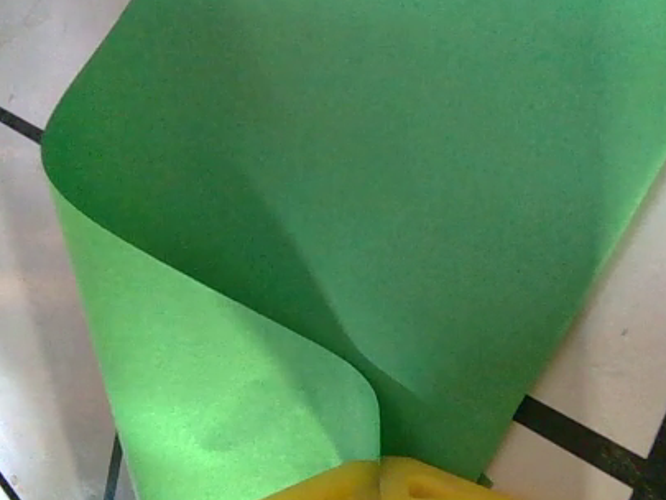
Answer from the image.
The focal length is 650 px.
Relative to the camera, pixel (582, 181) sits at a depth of 2.9 in.
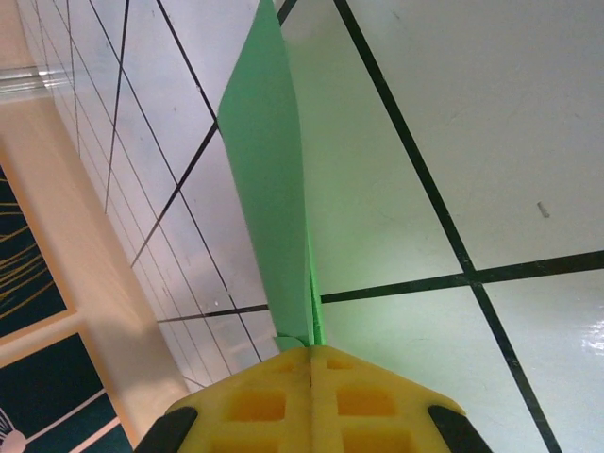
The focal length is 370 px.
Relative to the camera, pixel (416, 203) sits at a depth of 4.3 in.
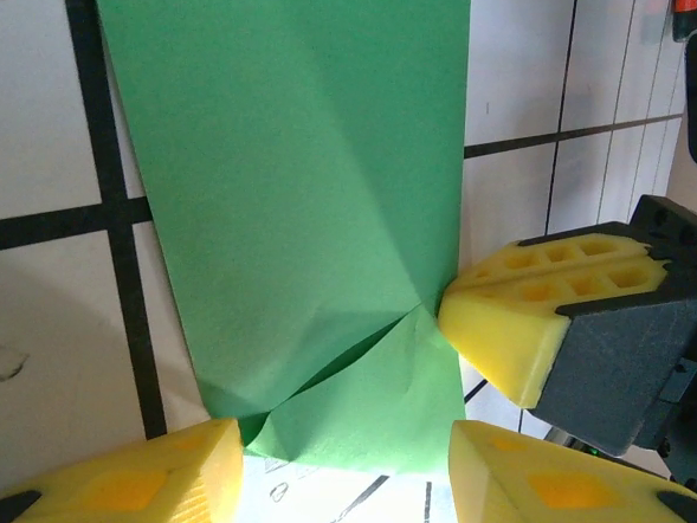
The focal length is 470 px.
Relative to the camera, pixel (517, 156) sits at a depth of 7.2 in.
